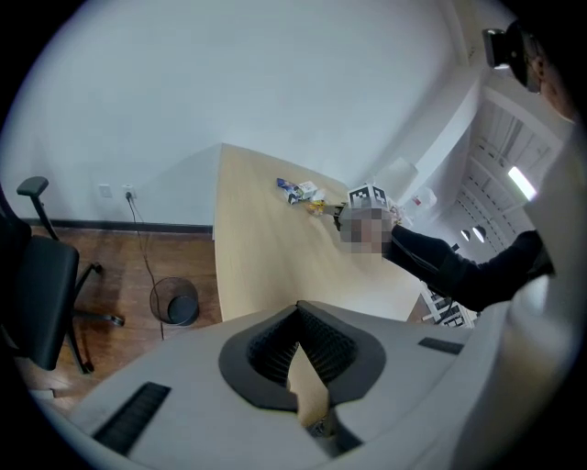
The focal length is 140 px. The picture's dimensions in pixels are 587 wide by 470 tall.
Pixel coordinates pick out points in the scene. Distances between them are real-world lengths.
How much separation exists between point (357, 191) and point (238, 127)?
0.66 metres

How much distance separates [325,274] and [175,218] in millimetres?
1059

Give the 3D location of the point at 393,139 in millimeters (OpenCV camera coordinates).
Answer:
(876, -821, 919)

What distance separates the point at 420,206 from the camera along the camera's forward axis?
1.37m

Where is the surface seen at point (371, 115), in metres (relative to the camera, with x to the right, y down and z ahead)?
(0.530, -0.816, 0.705)

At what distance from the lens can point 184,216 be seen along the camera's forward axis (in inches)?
32.78

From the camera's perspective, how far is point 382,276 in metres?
0.47

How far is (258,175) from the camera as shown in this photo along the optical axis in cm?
52.9

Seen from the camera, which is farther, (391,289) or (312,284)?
(391,289)

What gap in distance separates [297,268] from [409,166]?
2.011ft

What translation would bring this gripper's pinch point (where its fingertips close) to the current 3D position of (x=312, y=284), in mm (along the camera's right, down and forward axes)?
(35, 66, 201)

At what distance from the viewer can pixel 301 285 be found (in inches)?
11.63

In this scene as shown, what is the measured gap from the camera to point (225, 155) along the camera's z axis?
0.52 metres

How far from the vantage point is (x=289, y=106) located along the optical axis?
562 millimetres

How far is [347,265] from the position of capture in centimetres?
41.5

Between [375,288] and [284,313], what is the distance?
441mm

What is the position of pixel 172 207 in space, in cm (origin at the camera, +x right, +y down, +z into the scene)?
(-80.7, -17.6, 73.9)

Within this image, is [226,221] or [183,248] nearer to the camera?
[226,221]

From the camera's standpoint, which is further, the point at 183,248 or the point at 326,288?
the point at 183,248

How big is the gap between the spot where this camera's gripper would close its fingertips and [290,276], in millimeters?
193

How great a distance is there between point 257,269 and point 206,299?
0.76 metres

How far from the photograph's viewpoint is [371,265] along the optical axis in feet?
1.60

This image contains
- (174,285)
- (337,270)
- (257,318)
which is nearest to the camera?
(257,318)

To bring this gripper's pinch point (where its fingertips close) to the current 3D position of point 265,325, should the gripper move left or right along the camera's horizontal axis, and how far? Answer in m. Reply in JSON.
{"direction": "left", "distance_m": 0.025}

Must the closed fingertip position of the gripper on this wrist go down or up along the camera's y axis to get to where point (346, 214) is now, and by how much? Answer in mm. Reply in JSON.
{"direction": "up", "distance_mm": 104}

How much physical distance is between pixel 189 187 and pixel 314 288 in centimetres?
88.7

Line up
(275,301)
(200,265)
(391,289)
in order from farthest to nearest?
(200,265) → (391,289) → (275,301)
